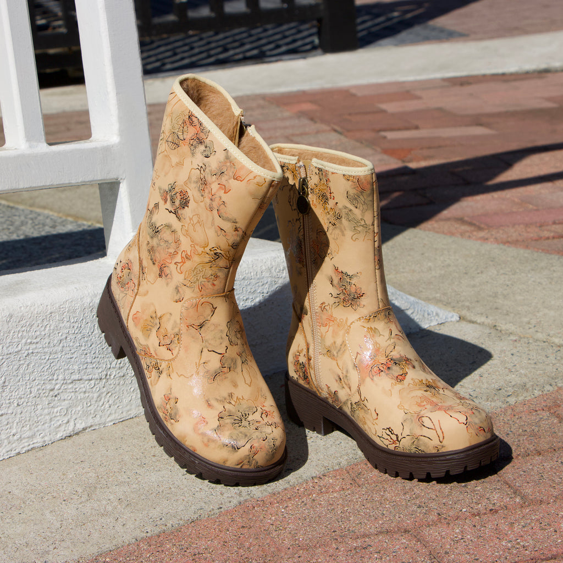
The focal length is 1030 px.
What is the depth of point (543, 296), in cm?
108.4
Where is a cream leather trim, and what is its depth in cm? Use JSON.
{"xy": [220, 133], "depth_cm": 74.3}
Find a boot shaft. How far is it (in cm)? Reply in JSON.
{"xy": [203, 191], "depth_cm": 75.2}
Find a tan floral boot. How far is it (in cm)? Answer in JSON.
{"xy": [196, 291], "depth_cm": 77.7}
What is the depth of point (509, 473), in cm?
77.1
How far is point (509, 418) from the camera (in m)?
0.842
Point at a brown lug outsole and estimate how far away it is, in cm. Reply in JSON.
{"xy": [155, 419], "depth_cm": 78.9}
